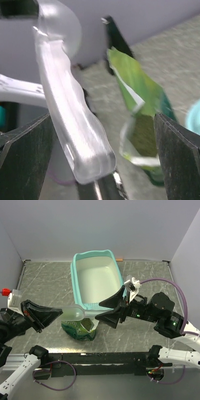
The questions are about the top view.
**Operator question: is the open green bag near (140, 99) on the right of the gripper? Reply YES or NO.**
YES

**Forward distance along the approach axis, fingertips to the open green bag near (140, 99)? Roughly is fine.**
11 centimetres

